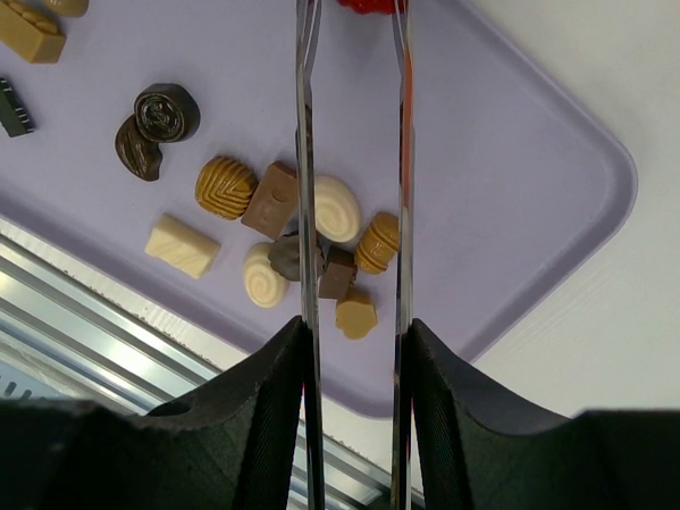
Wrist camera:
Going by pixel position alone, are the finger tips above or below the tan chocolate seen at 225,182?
below

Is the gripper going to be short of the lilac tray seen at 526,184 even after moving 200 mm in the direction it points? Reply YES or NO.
NO

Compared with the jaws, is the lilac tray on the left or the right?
right

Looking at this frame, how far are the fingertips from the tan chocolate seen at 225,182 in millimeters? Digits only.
113

